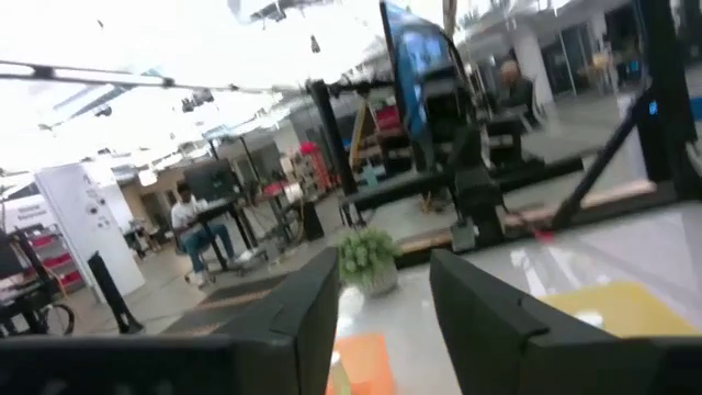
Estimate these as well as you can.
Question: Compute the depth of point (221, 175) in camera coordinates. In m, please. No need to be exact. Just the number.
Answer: 4.5

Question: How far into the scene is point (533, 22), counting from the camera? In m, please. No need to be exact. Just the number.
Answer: 3.8

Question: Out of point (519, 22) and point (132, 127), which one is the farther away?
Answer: point (132, 127)

